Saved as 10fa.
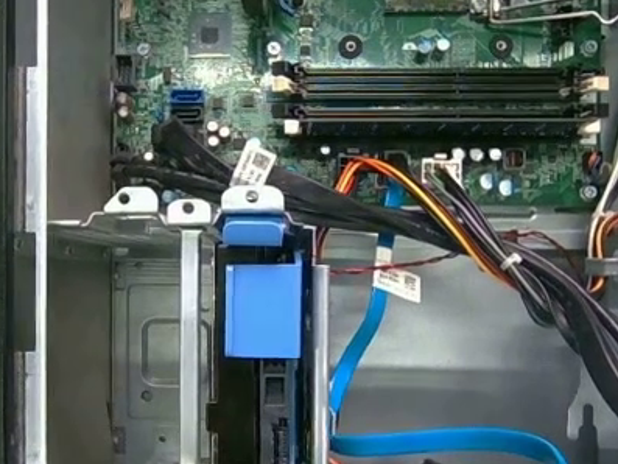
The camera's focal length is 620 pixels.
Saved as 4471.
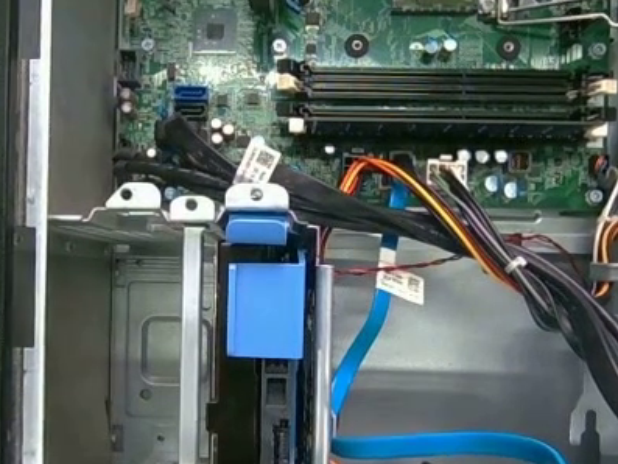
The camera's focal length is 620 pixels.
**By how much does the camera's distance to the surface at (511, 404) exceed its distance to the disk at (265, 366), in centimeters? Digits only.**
15.6

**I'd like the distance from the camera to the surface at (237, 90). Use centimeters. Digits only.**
31.4

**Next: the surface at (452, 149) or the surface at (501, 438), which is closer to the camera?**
surface at (501, 438)

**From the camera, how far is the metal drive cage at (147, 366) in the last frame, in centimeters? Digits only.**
31.3

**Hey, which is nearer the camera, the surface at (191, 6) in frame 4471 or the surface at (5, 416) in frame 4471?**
surface at (5, 416) in frame 4471

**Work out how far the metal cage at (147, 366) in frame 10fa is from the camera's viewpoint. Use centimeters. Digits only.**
31.6

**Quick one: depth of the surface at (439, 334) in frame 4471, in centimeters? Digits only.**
33.0

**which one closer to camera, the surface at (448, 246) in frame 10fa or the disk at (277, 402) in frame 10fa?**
disk at (277, 402) in frame 10fa

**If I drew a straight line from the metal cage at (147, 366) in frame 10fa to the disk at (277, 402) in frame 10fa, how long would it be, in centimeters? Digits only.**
16.2

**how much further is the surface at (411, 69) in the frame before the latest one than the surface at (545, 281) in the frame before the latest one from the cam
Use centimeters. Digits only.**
5.5

